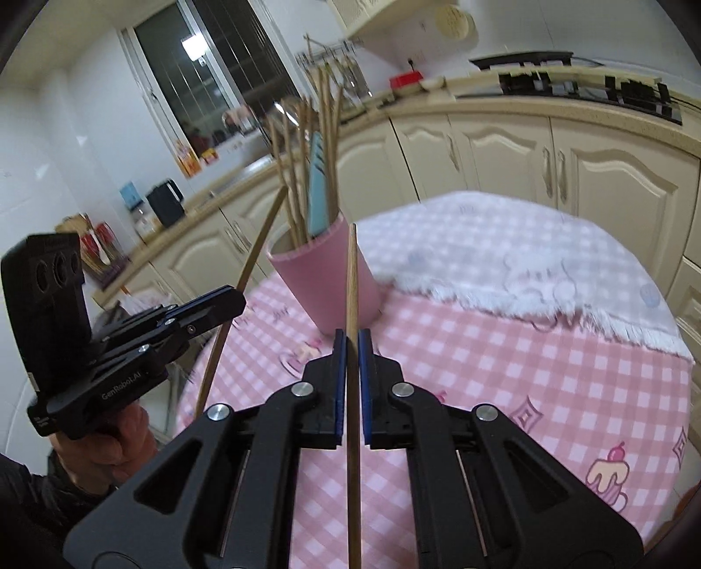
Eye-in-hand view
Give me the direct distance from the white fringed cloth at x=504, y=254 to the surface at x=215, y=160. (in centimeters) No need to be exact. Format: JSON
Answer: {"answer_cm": 168}
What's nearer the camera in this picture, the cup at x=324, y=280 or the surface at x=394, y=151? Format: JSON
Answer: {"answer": "cup at x=324, y=280"}
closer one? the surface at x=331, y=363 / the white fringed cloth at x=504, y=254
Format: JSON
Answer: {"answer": "surface at x=331, y=363"}
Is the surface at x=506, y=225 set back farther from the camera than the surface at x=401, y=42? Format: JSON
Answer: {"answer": false}
